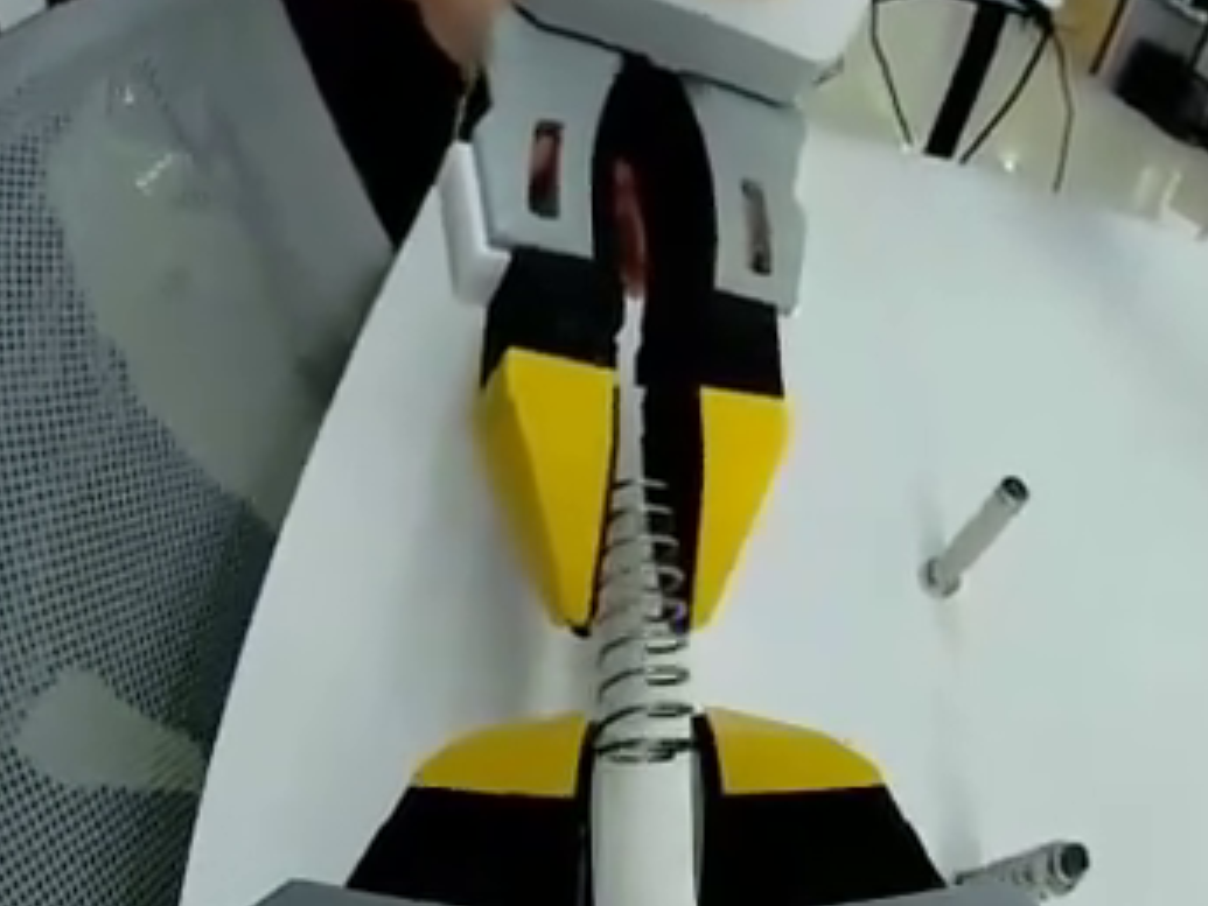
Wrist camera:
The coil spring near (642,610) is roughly 0.016 meters across.
